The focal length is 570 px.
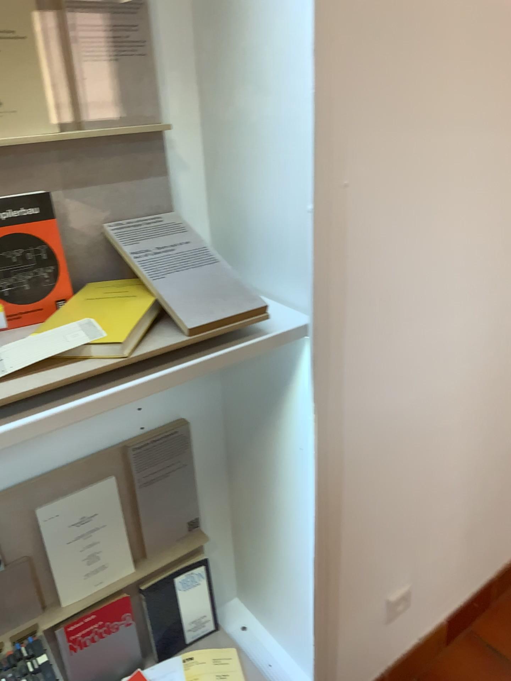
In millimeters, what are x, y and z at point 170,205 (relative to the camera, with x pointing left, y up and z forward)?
(168, 257, 1133)

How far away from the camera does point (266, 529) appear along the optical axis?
1370 mm

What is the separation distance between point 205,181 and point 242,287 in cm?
32

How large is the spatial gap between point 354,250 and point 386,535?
0.69 m

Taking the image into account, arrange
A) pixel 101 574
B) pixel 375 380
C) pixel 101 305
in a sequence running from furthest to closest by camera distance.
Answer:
pixel 101 574
pixel 375 380
pixel 101 305

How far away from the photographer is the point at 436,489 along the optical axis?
4.43ft

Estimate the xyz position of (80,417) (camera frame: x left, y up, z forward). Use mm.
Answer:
(236, -115, 766)

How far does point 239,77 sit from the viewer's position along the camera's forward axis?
0.98 m

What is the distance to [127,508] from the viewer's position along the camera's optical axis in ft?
4.21

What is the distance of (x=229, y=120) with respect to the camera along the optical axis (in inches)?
40.7

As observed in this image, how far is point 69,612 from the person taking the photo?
122 cm

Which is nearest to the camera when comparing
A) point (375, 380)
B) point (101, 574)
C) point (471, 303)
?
point (375, 380)

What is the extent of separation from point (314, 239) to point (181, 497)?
779mm

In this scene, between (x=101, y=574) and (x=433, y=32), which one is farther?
(x=101, y=574)

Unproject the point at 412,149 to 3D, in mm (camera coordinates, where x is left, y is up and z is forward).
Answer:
(-268, 313, 961)

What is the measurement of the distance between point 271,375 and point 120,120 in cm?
56

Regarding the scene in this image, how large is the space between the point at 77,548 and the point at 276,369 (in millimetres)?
578

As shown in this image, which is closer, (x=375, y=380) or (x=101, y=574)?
(x=375, y=380)

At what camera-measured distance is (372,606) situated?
51.0 inches

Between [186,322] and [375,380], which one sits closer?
[186,322]

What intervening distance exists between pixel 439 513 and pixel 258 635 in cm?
57

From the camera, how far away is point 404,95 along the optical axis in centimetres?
91

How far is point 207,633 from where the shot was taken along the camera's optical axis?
59.4 inches
